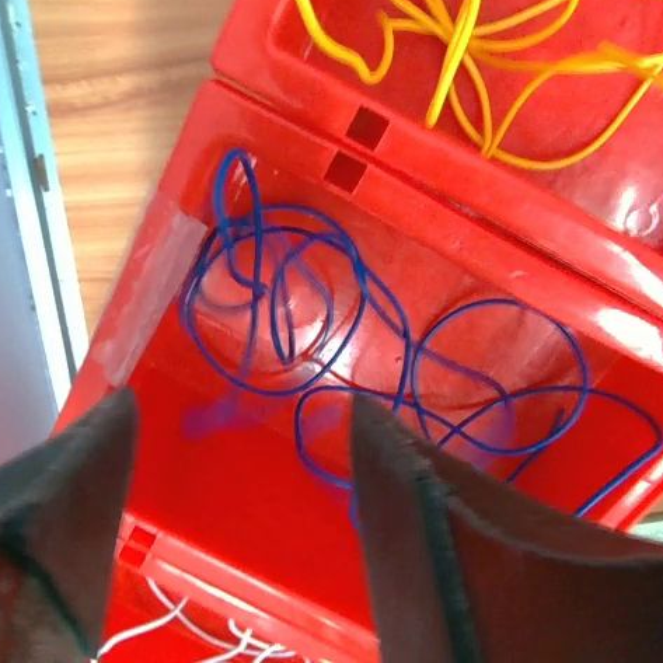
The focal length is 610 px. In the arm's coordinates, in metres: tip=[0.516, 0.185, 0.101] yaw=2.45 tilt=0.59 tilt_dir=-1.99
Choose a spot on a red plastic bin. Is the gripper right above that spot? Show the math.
Red plastic bin: pixel (604, 201)
Spot straight below the gripper: (278, 316)
Offset right in the image ≈ 0.103 m
Offset up in the image ≈ 0.045 m
Image right, in the arm's axes = (cos(yaw), sin(yaw)) = (cos(2.45), sin(2.45)) = (-0.770, 0.638)
Image up, in the arm's axes = (-sin(yaw), cos(yaw)) = (-0.638, -0.770)
Move = offset right × image right + offset up × image up = 0.103 × (-0.770, 0.638) + 0.045 × (-0.638, -0.770) = (-0.108, 0.031) m
Goal = tip + move = (0.516, 0.185) + (-0.108, 0.031) = (0.408, 0.216) m
Distance to move = √((-0.108)² + 0.031²) = 0.112 m
Lined up (within 0.02 m)? 0.112 ≥ 0.02, so no
